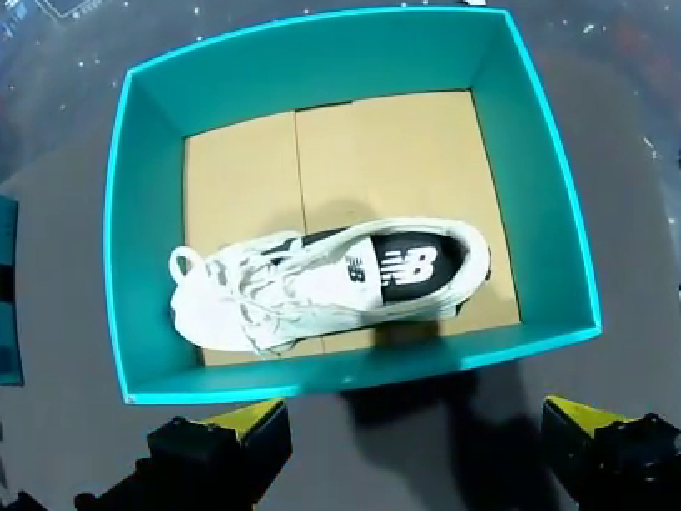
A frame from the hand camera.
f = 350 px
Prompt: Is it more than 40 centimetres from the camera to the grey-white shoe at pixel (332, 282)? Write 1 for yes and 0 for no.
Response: 0

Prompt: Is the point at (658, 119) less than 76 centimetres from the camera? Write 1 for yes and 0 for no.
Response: 0

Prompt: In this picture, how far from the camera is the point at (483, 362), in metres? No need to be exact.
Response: 0.20 metres.

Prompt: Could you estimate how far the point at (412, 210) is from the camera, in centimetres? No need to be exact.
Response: 36 centimetres.

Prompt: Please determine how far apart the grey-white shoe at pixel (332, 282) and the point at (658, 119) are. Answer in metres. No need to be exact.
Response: 1.91 metres.

